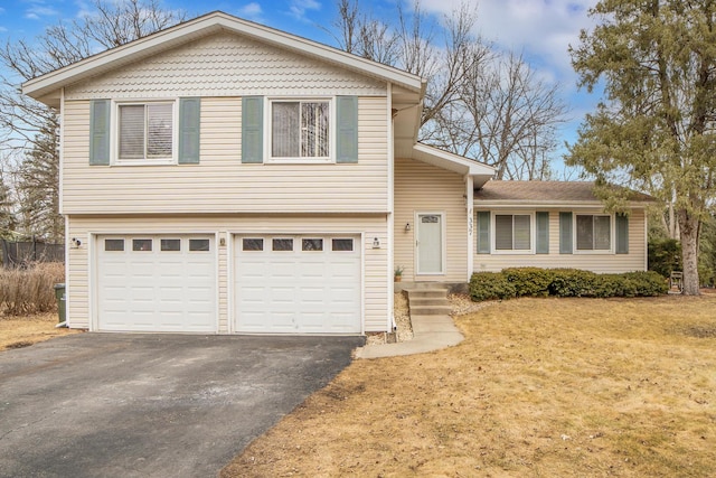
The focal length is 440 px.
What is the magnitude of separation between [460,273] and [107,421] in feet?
36.3

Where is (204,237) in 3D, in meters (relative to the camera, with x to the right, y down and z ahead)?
(-3.33, -0.02, 9.42)

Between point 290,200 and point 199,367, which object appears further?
point 290,200

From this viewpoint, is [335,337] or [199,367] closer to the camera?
[199,367]

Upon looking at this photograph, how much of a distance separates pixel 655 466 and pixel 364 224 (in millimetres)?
6465

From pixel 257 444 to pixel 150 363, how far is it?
387cm

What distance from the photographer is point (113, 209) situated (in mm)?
9320

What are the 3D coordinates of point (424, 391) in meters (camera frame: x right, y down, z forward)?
(0.84, 1.92, 5.49)

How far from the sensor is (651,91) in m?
13.6

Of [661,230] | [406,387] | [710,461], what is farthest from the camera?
[661,230]

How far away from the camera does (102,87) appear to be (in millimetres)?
9414

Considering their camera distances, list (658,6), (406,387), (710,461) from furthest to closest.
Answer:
1. (658,6)
2. (406,387)
3. (710,461)

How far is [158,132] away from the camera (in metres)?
9.41

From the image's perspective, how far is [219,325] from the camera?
9.30m

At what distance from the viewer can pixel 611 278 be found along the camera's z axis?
43.9 ft

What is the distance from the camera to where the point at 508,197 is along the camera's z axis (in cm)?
1454

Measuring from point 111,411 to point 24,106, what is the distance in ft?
63.6

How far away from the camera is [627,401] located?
5.02m

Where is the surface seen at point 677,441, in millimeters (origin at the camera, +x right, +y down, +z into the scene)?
(2906, 1842, 3965)

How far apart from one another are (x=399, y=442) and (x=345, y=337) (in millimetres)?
5047

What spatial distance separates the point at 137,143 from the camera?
371 inches

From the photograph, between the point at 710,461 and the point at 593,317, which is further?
the point at 593,317

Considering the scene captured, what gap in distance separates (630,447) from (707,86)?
13915 mm
